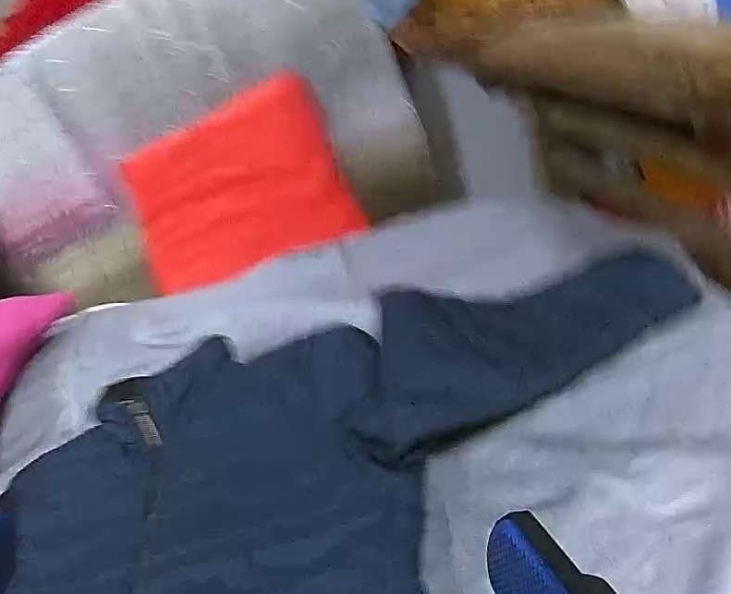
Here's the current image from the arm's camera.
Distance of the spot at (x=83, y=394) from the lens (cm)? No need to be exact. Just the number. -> 74
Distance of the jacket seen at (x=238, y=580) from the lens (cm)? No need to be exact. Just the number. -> 38
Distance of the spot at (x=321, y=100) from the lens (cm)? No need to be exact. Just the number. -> 111
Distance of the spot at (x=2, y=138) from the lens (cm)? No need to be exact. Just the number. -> 101
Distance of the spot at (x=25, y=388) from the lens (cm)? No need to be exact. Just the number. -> 76
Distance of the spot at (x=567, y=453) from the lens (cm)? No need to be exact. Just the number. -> 42
